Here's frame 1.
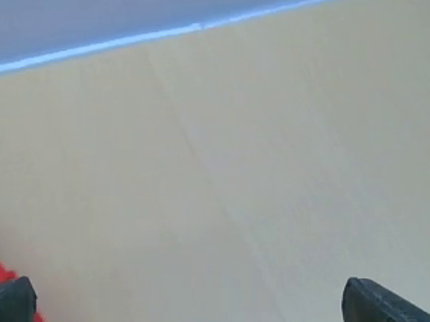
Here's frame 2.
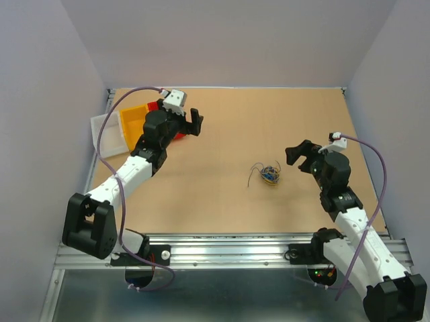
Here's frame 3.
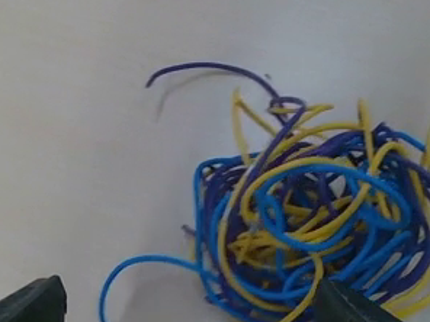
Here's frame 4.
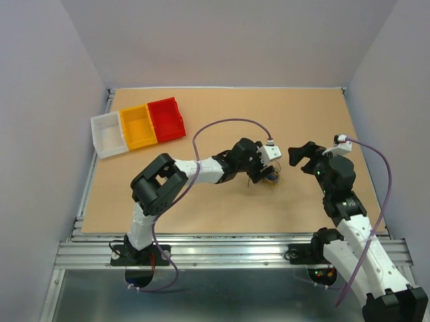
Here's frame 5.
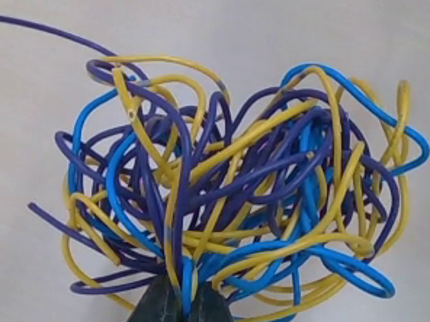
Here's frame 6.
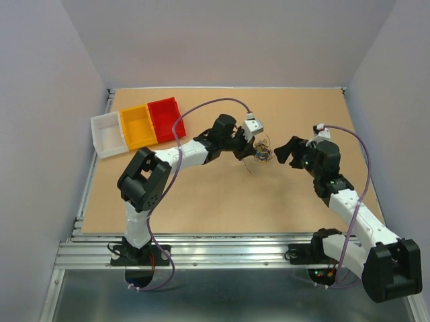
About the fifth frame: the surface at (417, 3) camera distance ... 312 millimetres
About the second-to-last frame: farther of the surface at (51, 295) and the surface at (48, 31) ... the surface at (48, 31)
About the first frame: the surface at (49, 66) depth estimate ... 526 millimetres
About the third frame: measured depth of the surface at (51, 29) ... 230 millimetres
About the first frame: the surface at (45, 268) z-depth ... 402 millimetres
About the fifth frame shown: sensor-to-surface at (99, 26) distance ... 282 millimetres
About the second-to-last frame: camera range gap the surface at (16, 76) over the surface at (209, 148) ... 126 millimetres
